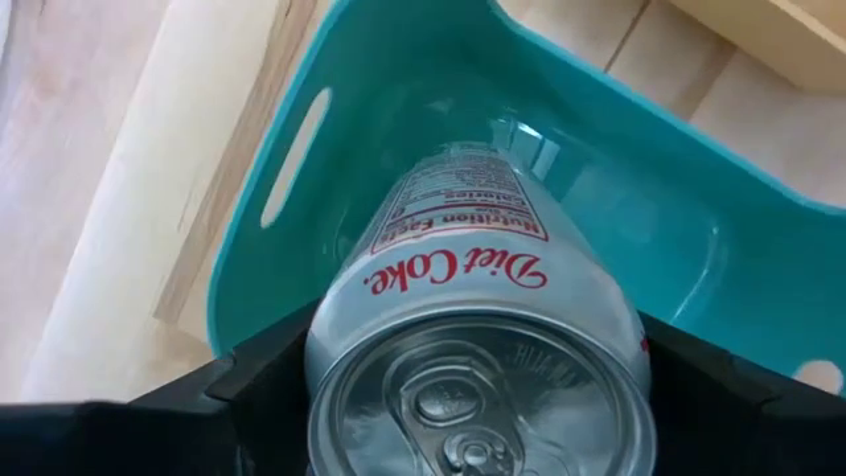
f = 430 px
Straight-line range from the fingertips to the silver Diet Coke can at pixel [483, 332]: 0.046 meters.
